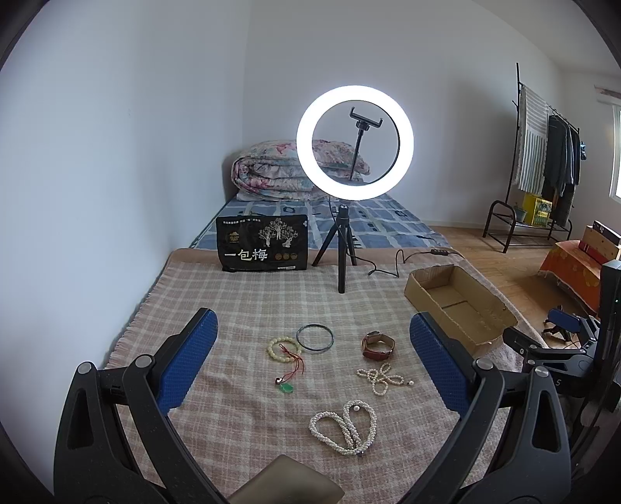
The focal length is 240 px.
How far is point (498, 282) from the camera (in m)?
1.145
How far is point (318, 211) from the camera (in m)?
1.138
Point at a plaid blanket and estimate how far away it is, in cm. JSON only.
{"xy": [236, 422], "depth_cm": 25.5}
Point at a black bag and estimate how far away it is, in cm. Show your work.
Position in the image: (251, 242)
Edges: (217, 243), (307, 242)
Apparent size = √((307 − 217)² + (243 − 242)²) = 90 px
Real size ≈ 23.4 cm
Depth = focal length × real size ÷ apparent size = 240 × 23.4 ÷ 90 = 62.4 cm
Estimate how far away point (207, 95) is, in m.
0.794
